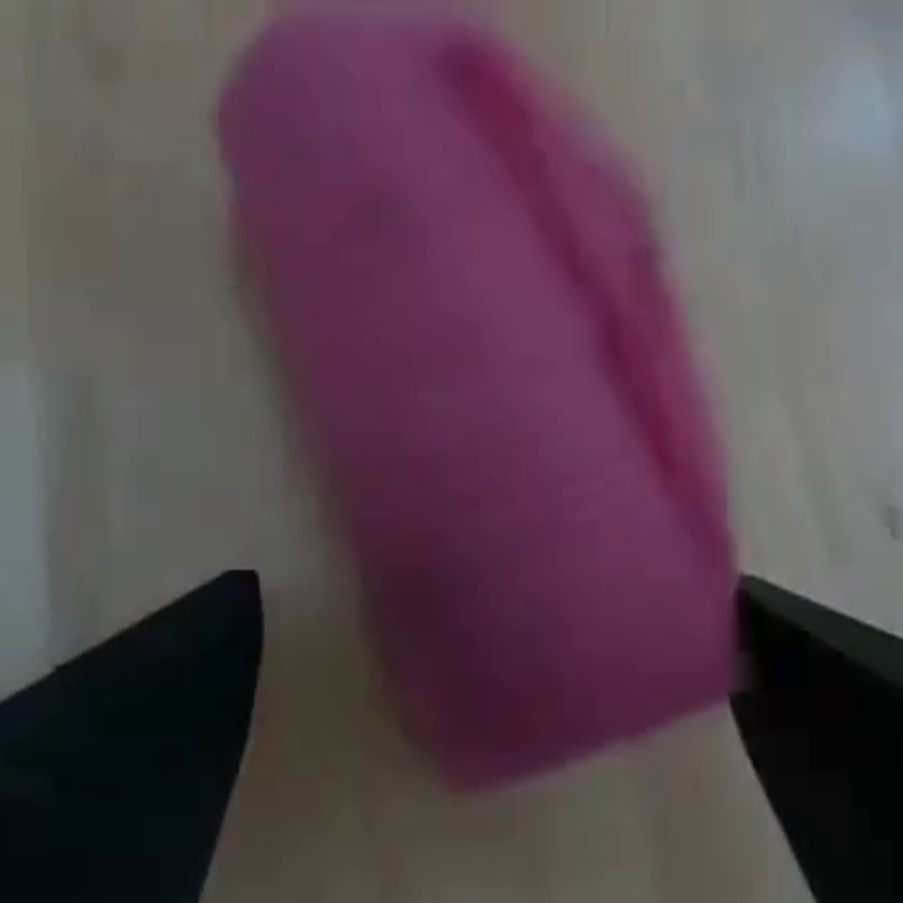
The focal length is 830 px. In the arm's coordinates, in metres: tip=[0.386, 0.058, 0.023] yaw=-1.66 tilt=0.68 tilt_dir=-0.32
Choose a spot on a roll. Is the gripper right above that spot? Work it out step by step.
Roll: at (476, 436)
Spot straight below the gripper: (489, 602)
Error right in the picture ≈ -0.006 m
Error up in the picture ≈ 0.018 m
Picture right, in the arm's axes = (cos(yaw), sin(yaw)) = (cos(-1.66), sin(-1.66)) = (-0.089, -0.996)
Picture up, in the arm's axes = (-sin(yaw), cos(yaw)) = (0.996, -0.089)
Move = error right × picture right + error up × picture up = -0.006 × (-0.089, -0.996) + 0.018 × (0.996, -0.089) = (0.018, 0.004) m
Goal = tip + move = (0.386, 0.058) + (0.018, 0.004) = (0.404, 0.062) m
Length of the move = √(0.018² + 0.004²) = 0.018 m
Lined up (within 0.02 m)? 0.018 < 0.02, so yes
